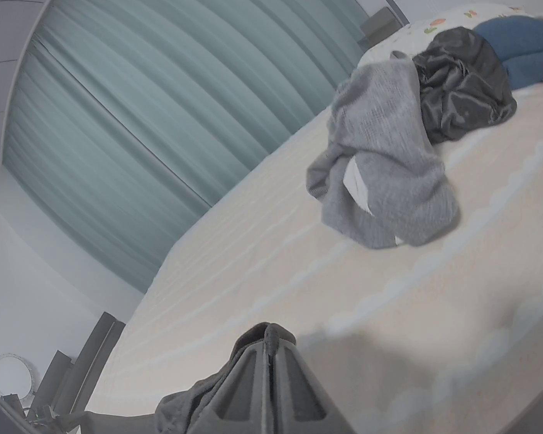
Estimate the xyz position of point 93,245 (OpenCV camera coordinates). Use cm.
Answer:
(-197.4, 26.6, 172.5)

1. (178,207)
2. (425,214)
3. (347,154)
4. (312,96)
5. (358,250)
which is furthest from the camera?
(178,207)

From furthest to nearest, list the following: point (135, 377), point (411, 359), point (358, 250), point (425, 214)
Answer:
point (135, 377) → point (358, 250) → point (425, 214) → point (411, 359)

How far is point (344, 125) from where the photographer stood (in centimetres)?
21.1

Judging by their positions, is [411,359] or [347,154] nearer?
[411,359]

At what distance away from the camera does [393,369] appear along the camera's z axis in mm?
92

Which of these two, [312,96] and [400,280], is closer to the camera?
[400,280]

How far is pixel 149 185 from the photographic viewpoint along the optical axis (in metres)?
1.496

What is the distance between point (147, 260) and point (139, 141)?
124.5 centimetres

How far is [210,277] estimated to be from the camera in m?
0.427

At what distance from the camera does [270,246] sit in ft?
1.081

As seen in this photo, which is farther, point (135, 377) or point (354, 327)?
point (135, 377)

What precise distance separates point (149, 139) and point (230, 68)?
0.766 metres

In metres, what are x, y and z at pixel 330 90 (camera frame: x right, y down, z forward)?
(0.383, -0.827, 1.178)

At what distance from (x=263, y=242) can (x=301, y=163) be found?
0.287 metres

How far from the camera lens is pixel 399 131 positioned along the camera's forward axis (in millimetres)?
142

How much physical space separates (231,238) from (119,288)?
233.0 centimetres

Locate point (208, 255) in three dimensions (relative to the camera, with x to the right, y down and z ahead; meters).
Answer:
(-0.184, 0.111, 0.560)

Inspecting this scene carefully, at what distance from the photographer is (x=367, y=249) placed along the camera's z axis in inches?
7.06

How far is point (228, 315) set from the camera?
268 mm

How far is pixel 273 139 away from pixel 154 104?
0.893 m

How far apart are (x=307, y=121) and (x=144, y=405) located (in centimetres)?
150.1

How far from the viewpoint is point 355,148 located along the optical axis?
0.646 ft
